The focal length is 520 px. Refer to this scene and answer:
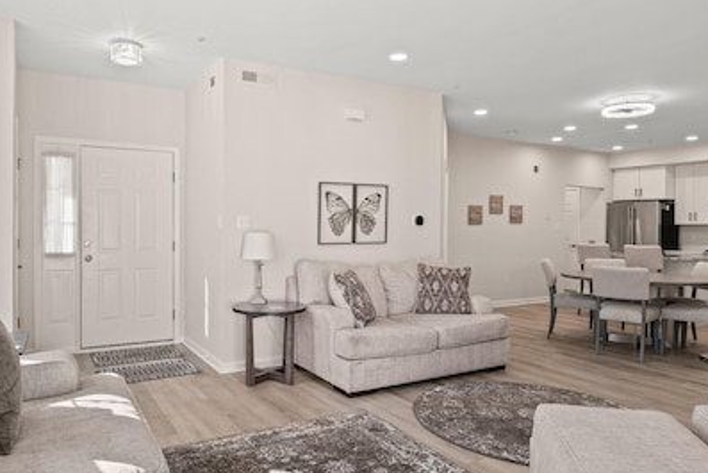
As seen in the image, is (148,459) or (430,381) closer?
(148,459)

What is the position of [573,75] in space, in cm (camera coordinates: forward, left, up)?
(511, -210, 155)

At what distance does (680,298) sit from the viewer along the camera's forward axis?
582cm

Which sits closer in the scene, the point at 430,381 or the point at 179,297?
the point at 430,381

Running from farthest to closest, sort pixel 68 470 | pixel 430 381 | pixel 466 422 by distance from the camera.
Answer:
pixel 430 381 → pixel 466 422 → pixel 68 470

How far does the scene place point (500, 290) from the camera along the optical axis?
8.77m

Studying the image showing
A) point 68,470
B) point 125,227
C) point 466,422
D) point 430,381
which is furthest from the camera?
point 125,227

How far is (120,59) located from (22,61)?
3.93ft

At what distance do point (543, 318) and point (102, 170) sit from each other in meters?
6.06

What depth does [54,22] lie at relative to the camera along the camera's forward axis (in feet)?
11.8

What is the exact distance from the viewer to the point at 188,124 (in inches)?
211

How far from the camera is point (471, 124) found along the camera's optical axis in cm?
735

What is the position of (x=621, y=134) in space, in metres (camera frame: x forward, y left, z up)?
(8.00, -4.00, 1.53)

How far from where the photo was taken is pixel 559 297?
19.8 ft

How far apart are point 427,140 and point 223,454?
154 inches

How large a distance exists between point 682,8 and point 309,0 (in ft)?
8.17

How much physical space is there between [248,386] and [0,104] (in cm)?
273

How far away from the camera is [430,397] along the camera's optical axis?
3.86 metres

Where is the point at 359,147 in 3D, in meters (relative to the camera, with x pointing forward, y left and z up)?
(5.16, -0.04, 0.89)

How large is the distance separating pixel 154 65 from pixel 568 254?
7855 mm

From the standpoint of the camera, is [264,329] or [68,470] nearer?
[68,470]

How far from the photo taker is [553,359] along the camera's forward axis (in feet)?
16.9

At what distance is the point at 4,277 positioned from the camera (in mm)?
3618
